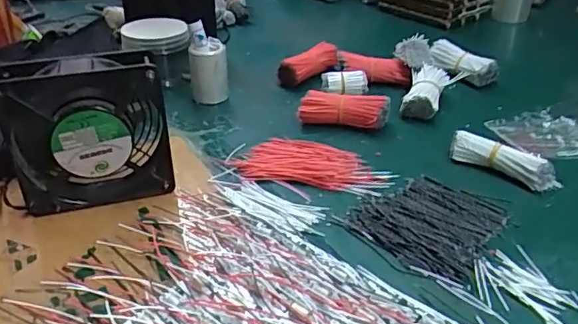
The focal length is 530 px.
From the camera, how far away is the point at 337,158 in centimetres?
49.2

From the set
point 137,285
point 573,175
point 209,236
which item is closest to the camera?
point 137,285

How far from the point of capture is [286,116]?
0.58 metres

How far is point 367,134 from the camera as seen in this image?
55.6 cm

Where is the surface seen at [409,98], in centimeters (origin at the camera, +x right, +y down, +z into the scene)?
(13.0, -6.8, 56.9)

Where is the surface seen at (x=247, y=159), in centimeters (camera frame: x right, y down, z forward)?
(-4.0, -0.3, 50.3)

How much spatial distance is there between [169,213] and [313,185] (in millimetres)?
129

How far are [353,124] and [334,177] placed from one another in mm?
103

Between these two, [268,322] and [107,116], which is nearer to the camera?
[268,322]

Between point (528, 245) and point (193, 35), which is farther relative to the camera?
point (193, 35)

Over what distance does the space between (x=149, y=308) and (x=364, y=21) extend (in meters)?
0.74

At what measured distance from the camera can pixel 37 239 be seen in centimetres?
41.2

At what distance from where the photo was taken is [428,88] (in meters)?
0.57

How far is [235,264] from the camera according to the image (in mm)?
372

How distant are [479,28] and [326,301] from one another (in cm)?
62.7

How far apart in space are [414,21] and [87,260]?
0.67 m

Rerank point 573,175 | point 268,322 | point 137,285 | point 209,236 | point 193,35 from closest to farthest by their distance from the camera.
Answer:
point 268,322, point 137,285, point 209,236, point 573,175, point 193,35

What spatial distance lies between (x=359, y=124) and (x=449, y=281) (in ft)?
0.74

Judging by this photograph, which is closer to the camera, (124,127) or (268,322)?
(268,322)

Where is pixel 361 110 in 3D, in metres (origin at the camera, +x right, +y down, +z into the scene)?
(0.075, -0.054, 0.546)

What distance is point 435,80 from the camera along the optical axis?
586mm

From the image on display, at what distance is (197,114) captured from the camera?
0.60 metres

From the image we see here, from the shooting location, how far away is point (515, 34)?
830 millimetres
